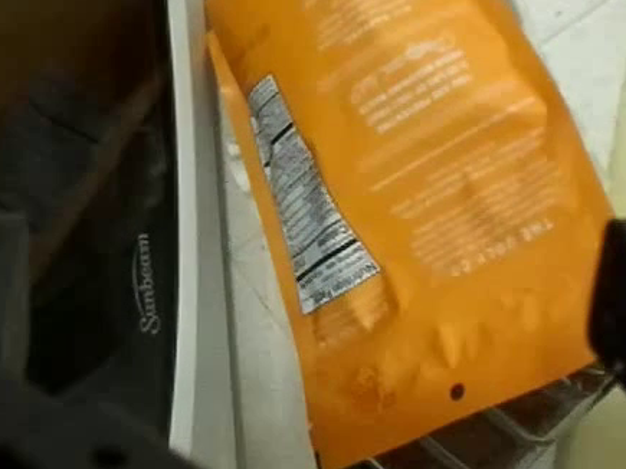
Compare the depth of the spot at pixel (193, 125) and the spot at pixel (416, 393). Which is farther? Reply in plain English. From the camera's viewpoint, the farther of the spot at pixel (193, 125) and the spot at pixel (416, 393) is the spot at pixel (193, 125).
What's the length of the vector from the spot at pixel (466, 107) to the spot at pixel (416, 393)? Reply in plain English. The estimated distance from the spot at pixel (416, 393) to the spot at pixel (466, 107) is 0.093 meters.
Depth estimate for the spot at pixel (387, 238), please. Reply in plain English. From where the picture was taken, the spot at pixel (387, 238) is about 0.370 meters away.
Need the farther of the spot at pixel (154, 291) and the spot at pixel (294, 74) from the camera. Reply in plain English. Comparing how far the spot at pixel (154, 291) and the spot at pixel (294, 74) are from the camera, the farther is the spot at pixel (154, 291).
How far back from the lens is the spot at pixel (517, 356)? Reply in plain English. Seen from the camera, the spot at pixel (517, 356) lies at a depth of 0.333 meters.
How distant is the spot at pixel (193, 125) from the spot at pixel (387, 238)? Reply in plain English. From the spot at pixel (387, 238) to the spot at pixel (193, 125) it is 0.103 meters.
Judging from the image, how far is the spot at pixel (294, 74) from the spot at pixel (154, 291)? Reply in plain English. The vector from the spot at pixel (294, 74) to the spot at pixel (154, 291) has a length of 0.121 meters.
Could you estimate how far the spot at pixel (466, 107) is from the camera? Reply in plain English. The distance from the camera to the spot at pixel (466, 107) is 0.351 meters.
